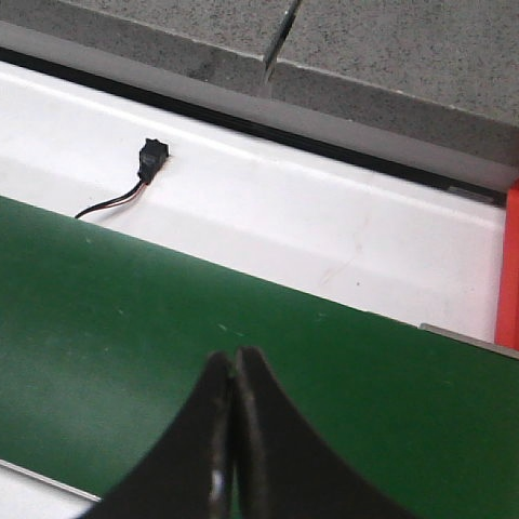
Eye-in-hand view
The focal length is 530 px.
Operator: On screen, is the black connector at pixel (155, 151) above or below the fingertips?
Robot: above
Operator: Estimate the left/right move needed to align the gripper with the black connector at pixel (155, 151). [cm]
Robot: left by 6.6
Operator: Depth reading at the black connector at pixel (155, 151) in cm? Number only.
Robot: 45.4
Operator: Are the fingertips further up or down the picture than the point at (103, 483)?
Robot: up
